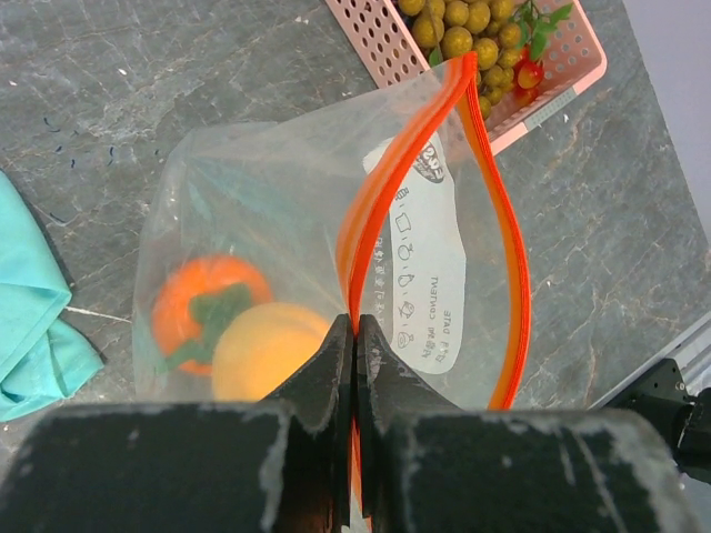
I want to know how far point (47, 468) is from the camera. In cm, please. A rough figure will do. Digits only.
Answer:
3
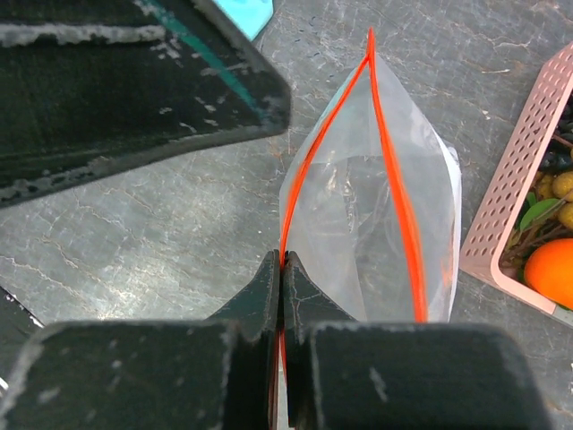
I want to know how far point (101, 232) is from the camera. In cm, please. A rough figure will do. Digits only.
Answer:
37
